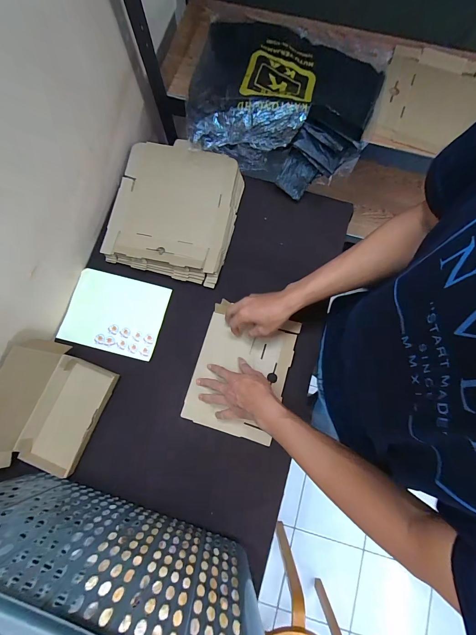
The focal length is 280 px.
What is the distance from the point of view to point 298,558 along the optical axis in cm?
117.0

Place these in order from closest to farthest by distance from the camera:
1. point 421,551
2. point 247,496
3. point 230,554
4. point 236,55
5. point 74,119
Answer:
point 421,551
point 230,554
point 247,496
point 236,55
point 74,119

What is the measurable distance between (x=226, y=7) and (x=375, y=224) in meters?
0.72

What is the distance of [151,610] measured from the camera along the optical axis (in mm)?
287

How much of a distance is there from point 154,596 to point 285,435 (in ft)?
0.76

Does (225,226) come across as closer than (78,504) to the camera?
No

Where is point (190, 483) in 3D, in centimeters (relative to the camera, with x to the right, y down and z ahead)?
(-9.2, 32.2, 53.7)

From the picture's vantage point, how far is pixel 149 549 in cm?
37.8

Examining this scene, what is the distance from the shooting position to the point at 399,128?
600mm

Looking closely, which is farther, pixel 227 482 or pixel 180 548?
pixel 227 482

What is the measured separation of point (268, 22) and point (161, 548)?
1.04 metres

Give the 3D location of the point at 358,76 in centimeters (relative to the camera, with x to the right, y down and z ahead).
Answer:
(26.7, -53.5, 61.4)

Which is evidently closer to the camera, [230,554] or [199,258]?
[230,554]

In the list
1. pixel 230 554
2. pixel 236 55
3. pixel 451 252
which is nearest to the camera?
pixel 451 252

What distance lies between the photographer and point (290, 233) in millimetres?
643

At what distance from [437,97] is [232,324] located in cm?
68.7

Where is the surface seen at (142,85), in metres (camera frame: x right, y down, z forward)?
(-0.224, -0.542, 0.646)

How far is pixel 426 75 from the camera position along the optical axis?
63.6 centimetres

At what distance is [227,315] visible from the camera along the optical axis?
53.8cm

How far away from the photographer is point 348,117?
57.9 centimetres

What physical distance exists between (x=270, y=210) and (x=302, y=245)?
0.11m

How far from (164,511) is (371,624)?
132.9cm

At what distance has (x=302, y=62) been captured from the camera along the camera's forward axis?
0.60 meters
